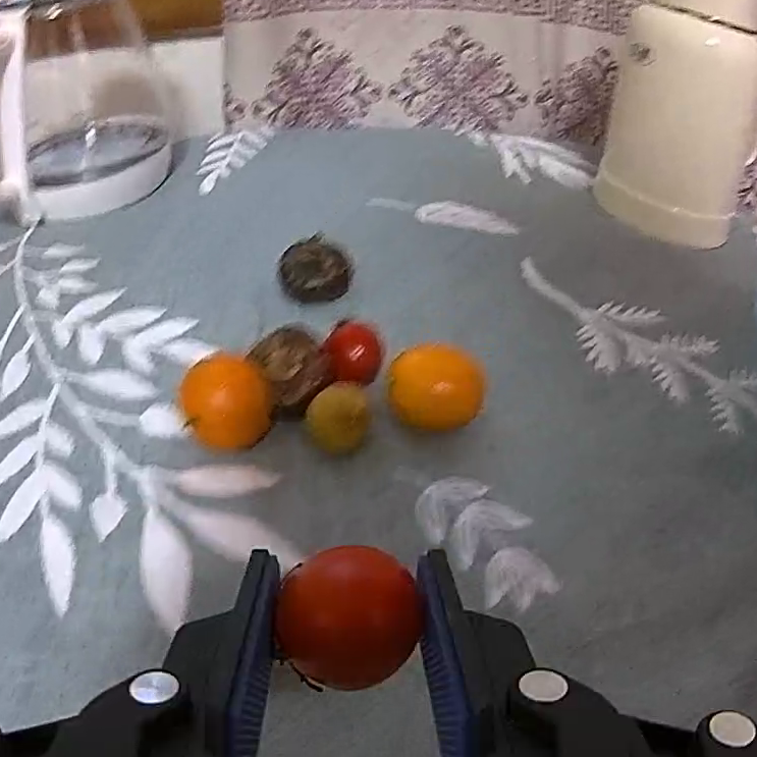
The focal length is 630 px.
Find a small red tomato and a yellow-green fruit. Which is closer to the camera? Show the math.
Small red tomato: pixel (352, 346), depth ≈ 28.1 cm
Yellow-green fruit: pixel (340, 415), depth ≈ 25.0 cm
Comparison: 25.0 < 28.1
Answer: yellow-green fruit
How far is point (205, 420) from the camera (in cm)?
24.6
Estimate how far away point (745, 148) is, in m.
0.393
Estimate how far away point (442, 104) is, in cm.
61.3
